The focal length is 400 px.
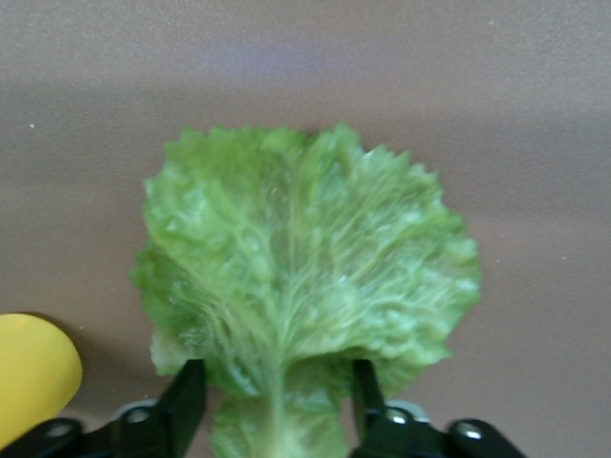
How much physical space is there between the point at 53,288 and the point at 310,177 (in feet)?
0.39

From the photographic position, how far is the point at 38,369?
0.15 m

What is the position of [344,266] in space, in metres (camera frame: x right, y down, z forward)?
(0.012, 0.012, 0.124)

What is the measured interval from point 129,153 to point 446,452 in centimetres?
13.4

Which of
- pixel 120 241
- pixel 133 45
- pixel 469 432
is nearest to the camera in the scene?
pixel 469 432

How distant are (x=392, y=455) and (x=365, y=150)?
0.09 m

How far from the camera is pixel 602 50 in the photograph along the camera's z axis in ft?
0.37

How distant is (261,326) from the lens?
0.12 meters

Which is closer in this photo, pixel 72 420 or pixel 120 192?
pixel 72 420

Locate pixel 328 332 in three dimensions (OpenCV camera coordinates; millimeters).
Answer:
(7, 33, 125)

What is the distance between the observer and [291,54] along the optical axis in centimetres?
12.1

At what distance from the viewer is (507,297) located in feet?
0.47

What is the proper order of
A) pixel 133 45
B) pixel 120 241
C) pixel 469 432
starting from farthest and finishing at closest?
pixel 120 241 > pixel 133 45 > pixel 469 432

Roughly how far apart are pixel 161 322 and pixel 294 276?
0.05m

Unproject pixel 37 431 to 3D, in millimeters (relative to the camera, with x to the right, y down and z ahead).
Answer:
(-72, 54, 104)

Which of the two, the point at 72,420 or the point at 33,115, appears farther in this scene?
the point at 33,115

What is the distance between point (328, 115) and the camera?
0.13 metres

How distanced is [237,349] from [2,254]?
0.346 feet

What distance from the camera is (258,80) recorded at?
125 mm

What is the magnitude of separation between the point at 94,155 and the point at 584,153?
0.533 ft

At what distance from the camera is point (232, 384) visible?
0.13 metres

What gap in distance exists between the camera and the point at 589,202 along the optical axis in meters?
0.13

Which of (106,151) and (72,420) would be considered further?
(106,151)
